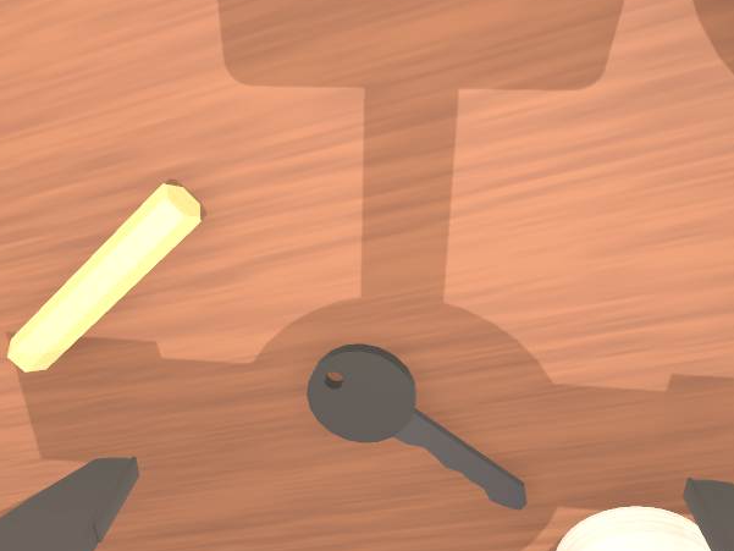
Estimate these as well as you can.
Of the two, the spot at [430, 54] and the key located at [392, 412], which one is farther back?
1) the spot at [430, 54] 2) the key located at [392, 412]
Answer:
2
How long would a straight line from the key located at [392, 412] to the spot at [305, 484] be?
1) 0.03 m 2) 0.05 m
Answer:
1
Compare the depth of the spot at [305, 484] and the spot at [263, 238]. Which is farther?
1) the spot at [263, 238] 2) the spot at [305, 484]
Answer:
2
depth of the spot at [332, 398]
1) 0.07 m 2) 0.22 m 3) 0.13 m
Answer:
3
